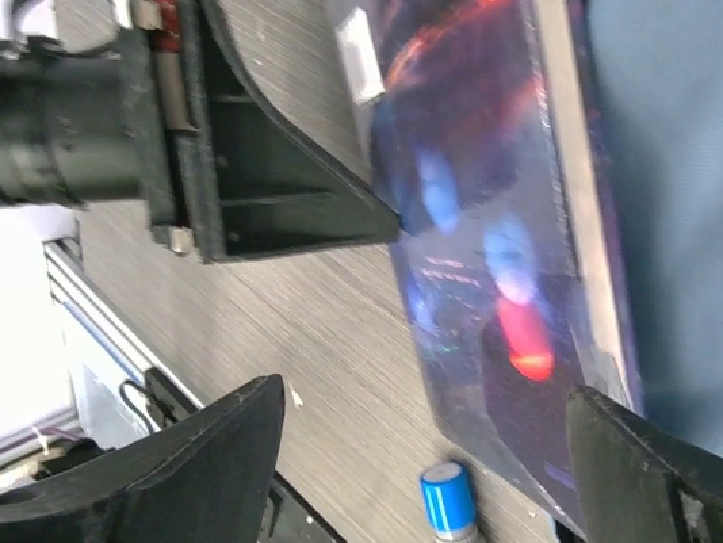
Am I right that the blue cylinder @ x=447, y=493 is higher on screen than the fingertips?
No.
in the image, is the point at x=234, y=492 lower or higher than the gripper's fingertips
In the image, the point at x=234, y=492 appears lower than the gripper's fingertips.
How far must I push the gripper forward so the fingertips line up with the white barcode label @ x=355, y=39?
Around 17.9 centimeters to go.
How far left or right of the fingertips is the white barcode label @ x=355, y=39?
Best guess: 3.2 centimeters to the left.
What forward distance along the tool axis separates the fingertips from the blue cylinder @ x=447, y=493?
Looks like 5.5 centimeters.
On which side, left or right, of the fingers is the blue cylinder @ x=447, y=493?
Hmm, right.
